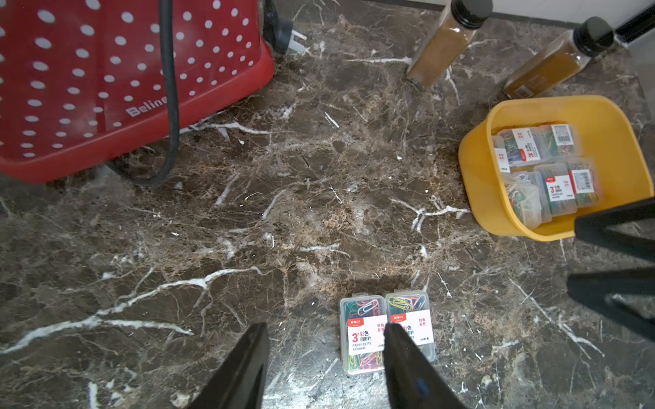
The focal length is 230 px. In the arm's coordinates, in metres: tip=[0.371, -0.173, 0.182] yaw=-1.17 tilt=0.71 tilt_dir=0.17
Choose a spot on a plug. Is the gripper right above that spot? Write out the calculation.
Plug: at (293, 35)
Going straight down, the gripper lands at: (296, 285)
Error right in the image ≈ -0.013 m
Error up in the image ≈ 0.277 m
Image right, in the arm's axes = (cos(yaw), sin(yaw)) = (cos(-1.17), sin(-1.17)) = (0.390, -0.921)
Image up, in the arm's axes = (-sin(yaw), cos(yaw)) = (0.921, 0.390)
Move = error right × image right + error up × image up = -0.013 × (0.390, -0.921) + 0.277 × (0.921, 0.390) = (0.250, 0.120) m
New position = tip + move = (0.371, -0.173) + (0.250, 0.120) = (0.621, -0.053) m
Length of the move = √(0.250² + 0.120²) = 0.277 m
Lined up (within 0.02 m)? 0.277 ≥ 0.02, so no
